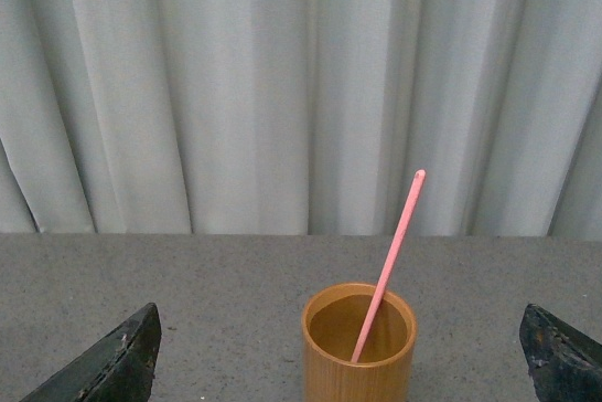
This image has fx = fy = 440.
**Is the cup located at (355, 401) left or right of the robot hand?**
right

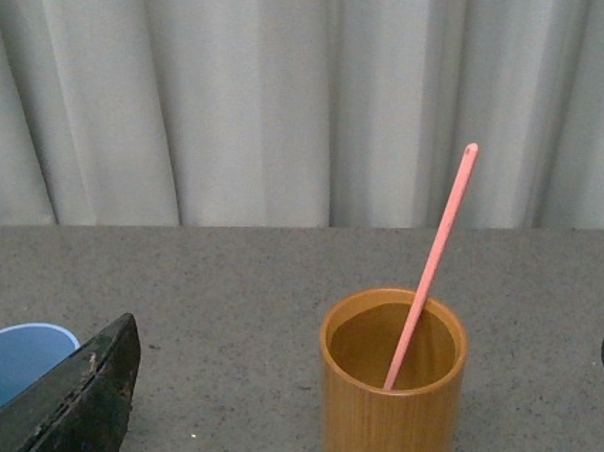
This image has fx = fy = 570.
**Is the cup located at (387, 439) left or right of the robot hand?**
right

